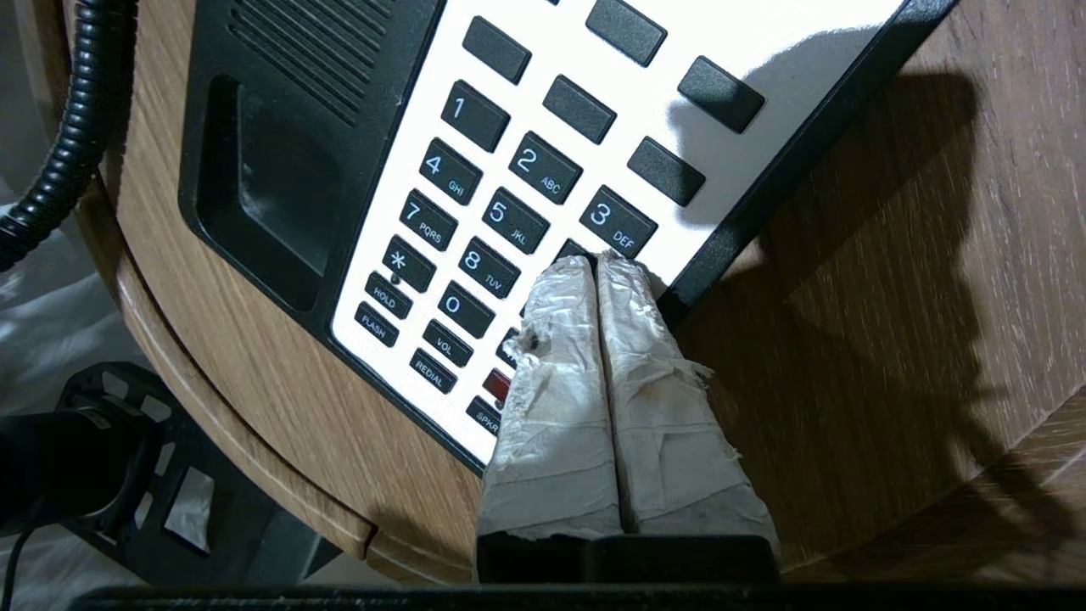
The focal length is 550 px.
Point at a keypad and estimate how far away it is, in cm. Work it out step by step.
Pixel: (510, 212)
Edges: (490, 202), (540, 240)
Size in the image = √((540 − 490)² + (240 − 202)²) = 63 px
True size ≈ 1.5 cm
Depth = focal length × true size / size in the image = 550 × 1.5 / 63 = 13.1 cm
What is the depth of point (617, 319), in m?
0.104
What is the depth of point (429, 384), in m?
0.160
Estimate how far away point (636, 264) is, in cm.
11.5
